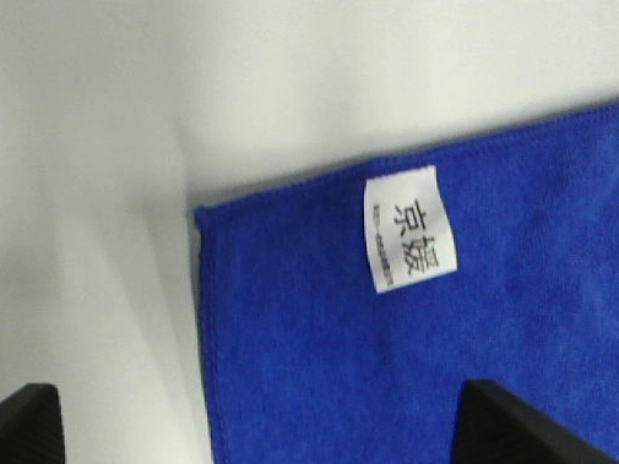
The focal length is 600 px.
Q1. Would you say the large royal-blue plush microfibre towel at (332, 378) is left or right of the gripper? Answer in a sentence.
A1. With the gripper as reference, the large royal-blue plush microfibre towel at (332, 378) sits to the right.

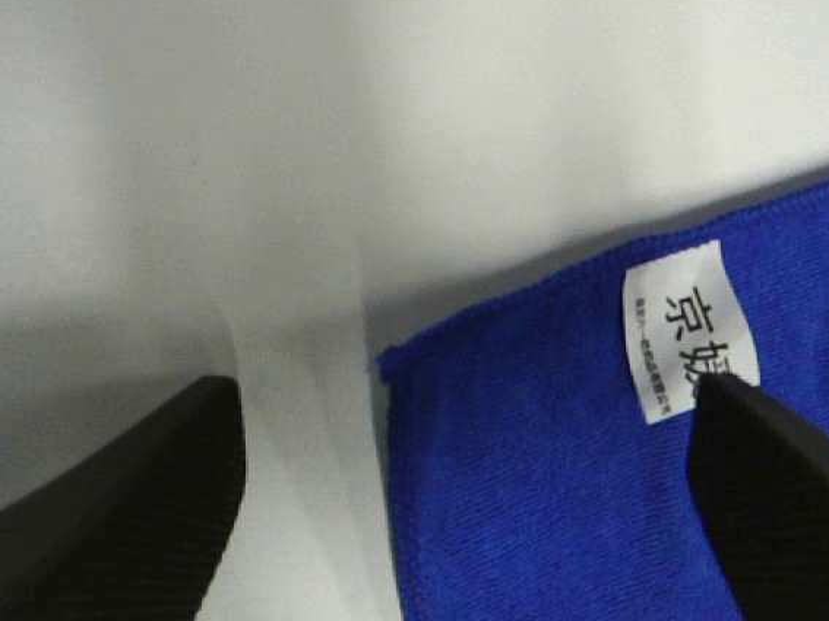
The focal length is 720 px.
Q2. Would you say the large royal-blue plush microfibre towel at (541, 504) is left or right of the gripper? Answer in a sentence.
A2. With the gripper as reference, the large royal-blue plush microfibre towel at (541, 504) sits to the right.

